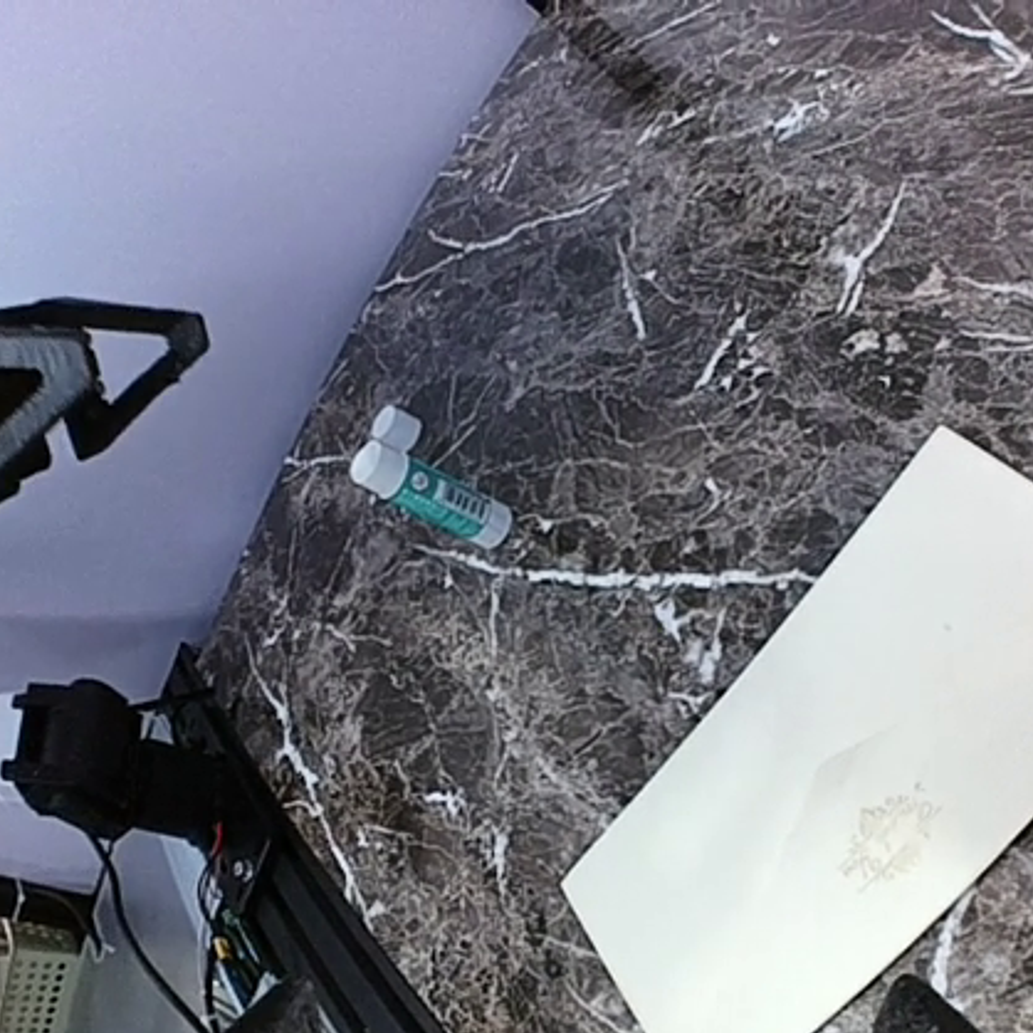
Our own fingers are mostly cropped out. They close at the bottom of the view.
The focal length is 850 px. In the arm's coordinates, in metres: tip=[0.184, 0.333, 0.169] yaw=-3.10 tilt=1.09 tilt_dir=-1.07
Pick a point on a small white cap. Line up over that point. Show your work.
Small white cap: pixel (379, 468)
Spot straight below the gripper: (974, 980)
Gap right in the image ≈ -0.198 m
Gap up in the image ≈ 0.219 m
Image right, in the arm's axes = (cos(yaw), sin(yaw)) = (cos(-3.10), sin(-3.10)) = (-0.999, -0.042)
Image up, in the arm's axes = (-sin(yaw), cos(yaw)) = (0.042, -0.999)
Move = gap right * image right + gap up * image up = -0.198 * (-0.999, -0.042) + 0.219 * (0.042, -0.999) = (0.207, -0.210) m
Goal = tip + move = (0.184, 0.333) + (0.207, -0.210) = (0.391, 0.123) m
Length of the move = sqrt(0.207^2 + (-0.210)^2) = 0.295 m
Lined up to begin with (within 0.02 m)? 0.295 >= 0.02, so no
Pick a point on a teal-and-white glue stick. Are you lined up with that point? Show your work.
Teal-and-white glue stick: pixel (423, 493)
Spot straight below the gripper: (974, 980)
Gap right in the image ≈ -0.196 m
Gap up in the image ≈ 0.217 m
Image right, in the arm's axes = (cos(yaw), sin(yaw)) = (cos(-3.10), sin(-3.10)) = (-0.999, -0.042)
Image up, in the arm's axes = (-sin(yaw), cos(yaw)) = (0.042, -0.999)
Move = gap right * image right + gap up * image up = -0.196 * (-0.999, -0.042) + 0.217 * (0.042, -0.999) = (0.205, -0.209) m
Goal = tip + move = (0.184, 0.333) + (0.205, -0.209) = (0.389, 0.124) m
Length of the move = sqrt(0.205^2 + (-0.209)^2) = 0.293 m
Lined up (within 0.02 m)? 0.293 >= 0.02, so no
